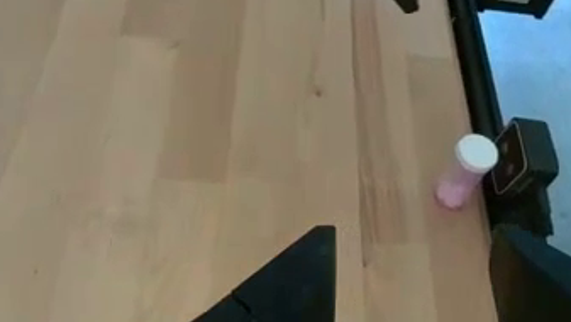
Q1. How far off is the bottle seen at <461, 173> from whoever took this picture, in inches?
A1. Approximately 13.9 inches.

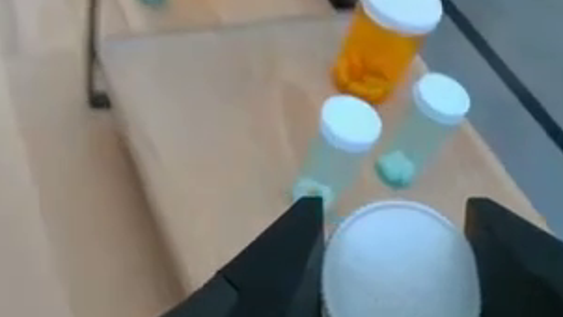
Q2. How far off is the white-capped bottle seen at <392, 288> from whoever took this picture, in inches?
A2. Approximately 3.6 inches.

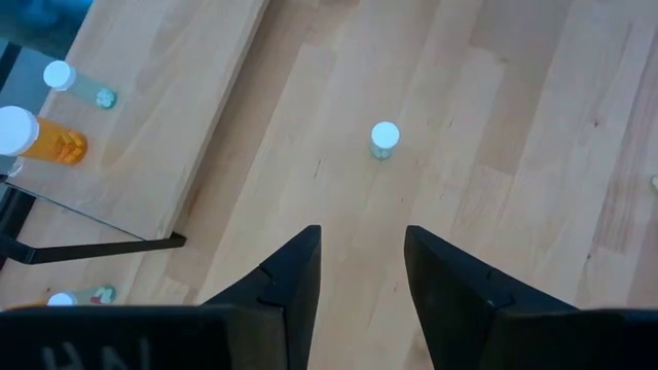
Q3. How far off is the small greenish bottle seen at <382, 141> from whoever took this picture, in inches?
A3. Approximately 12.6 inches.

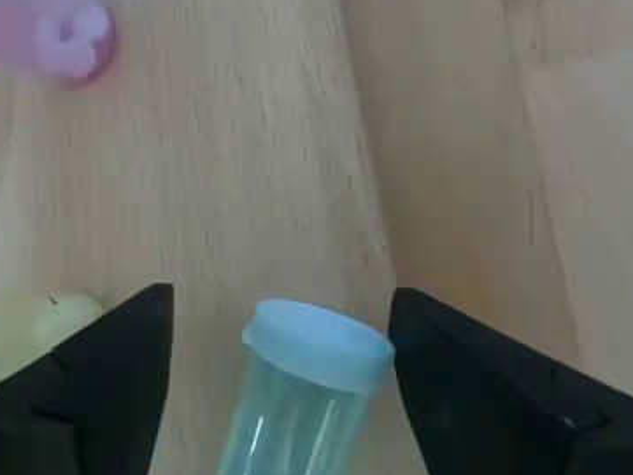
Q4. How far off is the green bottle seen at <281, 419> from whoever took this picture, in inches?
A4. Approximately 4.2 inches.

